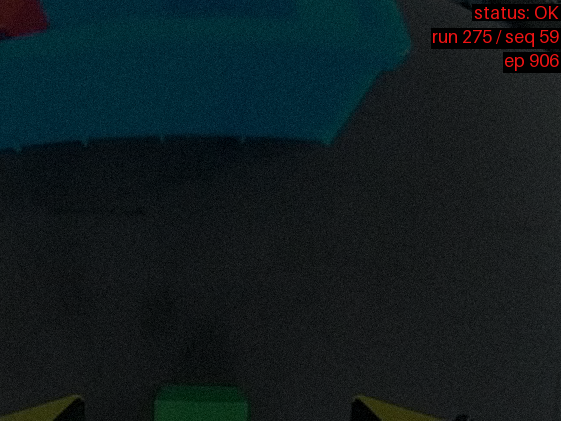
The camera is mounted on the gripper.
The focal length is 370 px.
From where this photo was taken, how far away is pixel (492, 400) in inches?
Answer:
5.4
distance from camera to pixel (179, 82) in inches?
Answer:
4.4
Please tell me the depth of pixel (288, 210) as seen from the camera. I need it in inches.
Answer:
5.7
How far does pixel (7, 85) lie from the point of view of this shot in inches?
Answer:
3.6
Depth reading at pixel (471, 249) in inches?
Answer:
6.2
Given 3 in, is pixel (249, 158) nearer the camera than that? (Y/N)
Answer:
N
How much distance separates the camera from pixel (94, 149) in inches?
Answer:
5.5
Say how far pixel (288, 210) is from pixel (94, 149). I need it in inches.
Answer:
3.3
